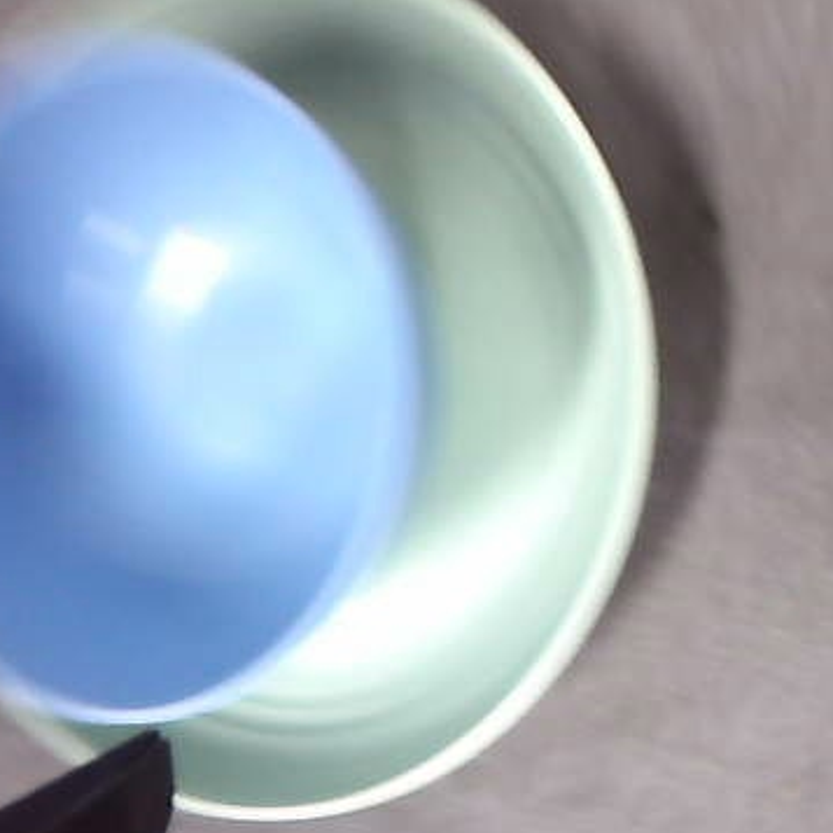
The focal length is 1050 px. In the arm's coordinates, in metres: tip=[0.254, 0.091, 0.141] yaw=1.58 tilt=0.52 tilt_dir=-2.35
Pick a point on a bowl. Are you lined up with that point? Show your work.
Bowl: pixel (122, 388)
Going straight down, the gripper lands at: (757, 640)
Offset right in the image ~ -0.163 m
Offset up in the image ~ 0.057 m
Image right, in the arm's axes = (cos(yaw), sin(yaw)) = (cos(1.58), sin(1.58)) = (-0.009, 1.000)
Image up, in the arm's axes = (-sin(yaw), cos(yaw)) = (-1.000, -0.009)
Move = offset right * image right + offset up * image up = -0.163 * (-0.009, 1.000) + 0.057 * (-1.000, -0.009) = (-0.056, -0.164) m
New position = tip + move = (0.254, 0.091) + (-0.056, -0.164) = (0.198, -0.073) m
Length of the move = sqrt((-0.056)**2 + (-0.164)**2) = 0.173 m
Lined up (within 0.02 m)? 0.173 >= 0.02, so no
